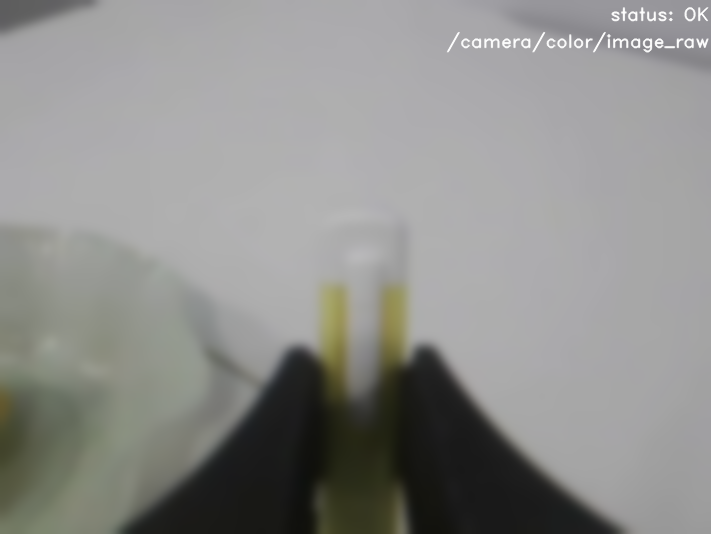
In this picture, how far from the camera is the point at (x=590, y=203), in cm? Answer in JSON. {"result_cm": 46.6}
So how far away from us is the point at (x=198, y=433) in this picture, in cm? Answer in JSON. {"result_cm": 31.9}
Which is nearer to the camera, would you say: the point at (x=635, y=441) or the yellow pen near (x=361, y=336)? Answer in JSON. {"result": "yellow pen near (x=361, y=336)"}
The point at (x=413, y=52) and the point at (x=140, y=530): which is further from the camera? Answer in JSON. {"result": "point at (x=413, y=52)"}
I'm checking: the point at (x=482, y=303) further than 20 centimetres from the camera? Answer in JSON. {"result": true}
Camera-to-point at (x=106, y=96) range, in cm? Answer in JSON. {"result_cm": 59.0}
